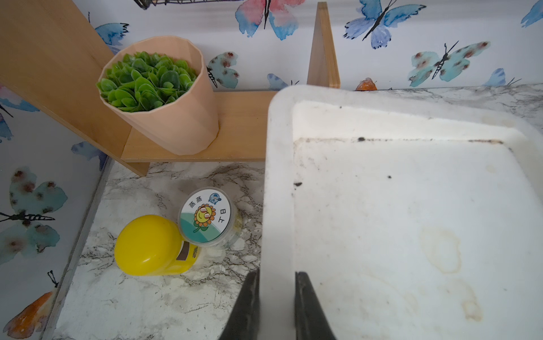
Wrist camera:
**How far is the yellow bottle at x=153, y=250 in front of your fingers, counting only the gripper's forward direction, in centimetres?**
10.9cm.

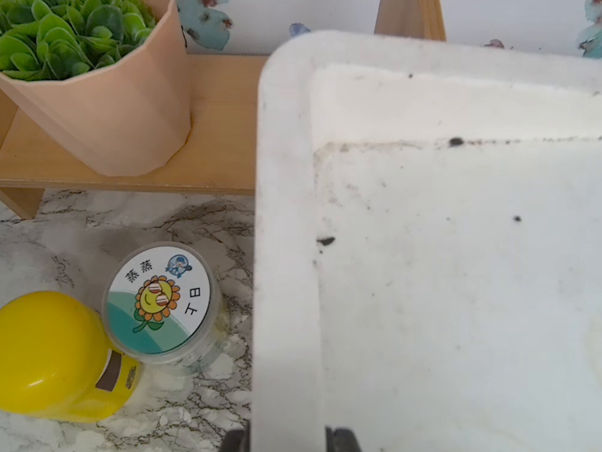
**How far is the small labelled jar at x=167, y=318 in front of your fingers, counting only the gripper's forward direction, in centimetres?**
16.2cm.

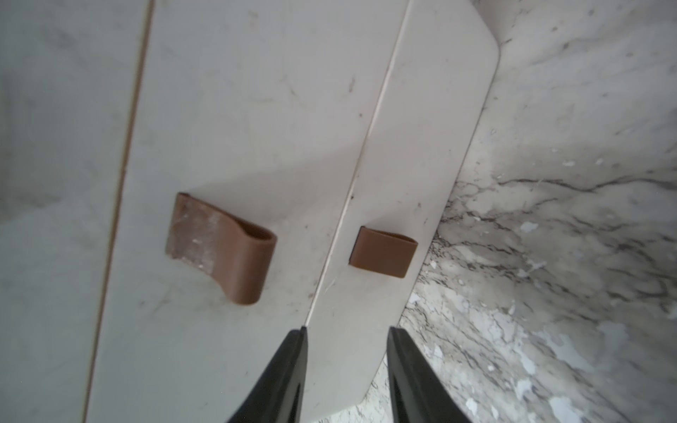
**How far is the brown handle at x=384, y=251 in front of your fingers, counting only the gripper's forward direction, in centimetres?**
4.0cm.

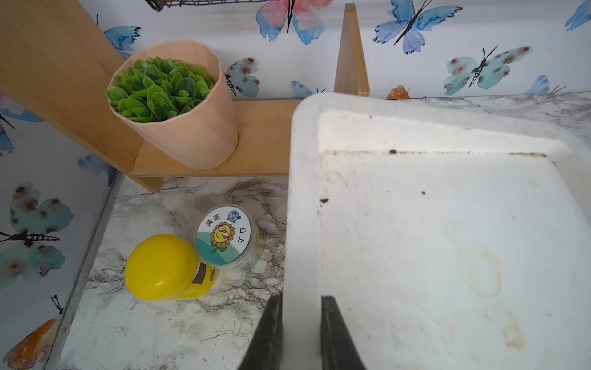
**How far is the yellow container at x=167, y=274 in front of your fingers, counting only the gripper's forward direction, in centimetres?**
10.8cm.

